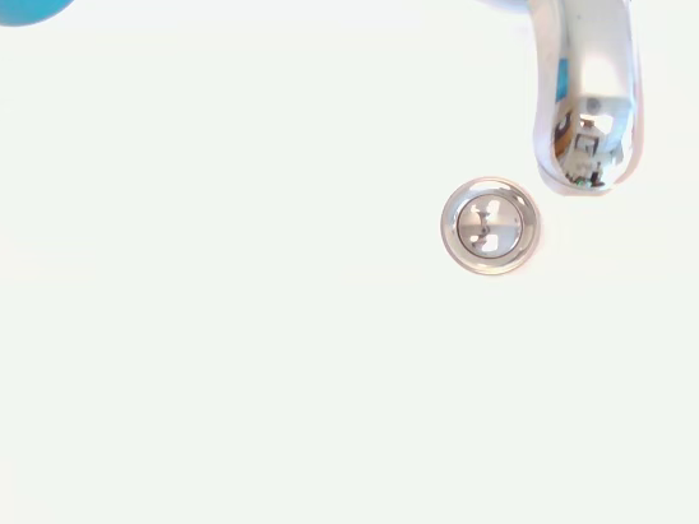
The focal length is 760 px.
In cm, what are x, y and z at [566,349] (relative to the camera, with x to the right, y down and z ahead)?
(12.7, 5.1, 44.7)

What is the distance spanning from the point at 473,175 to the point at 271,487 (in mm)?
220

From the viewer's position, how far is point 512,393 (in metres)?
0.446

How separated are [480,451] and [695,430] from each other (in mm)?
123

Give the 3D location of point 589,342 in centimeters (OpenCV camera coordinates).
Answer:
(14.0, 4.7, 44.6)

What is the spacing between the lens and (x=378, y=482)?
0.445 meters

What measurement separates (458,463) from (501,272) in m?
0.115

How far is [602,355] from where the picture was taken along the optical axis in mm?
446

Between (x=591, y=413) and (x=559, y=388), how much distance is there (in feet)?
0.076

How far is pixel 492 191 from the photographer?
0.454 metres

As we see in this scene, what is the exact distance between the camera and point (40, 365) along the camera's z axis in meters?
0.463

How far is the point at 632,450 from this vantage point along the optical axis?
1.446ft

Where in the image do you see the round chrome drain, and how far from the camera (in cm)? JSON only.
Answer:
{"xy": [490, 226], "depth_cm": 45.3}

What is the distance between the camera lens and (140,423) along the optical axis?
0.456m

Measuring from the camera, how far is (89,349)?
46.2 centimetres
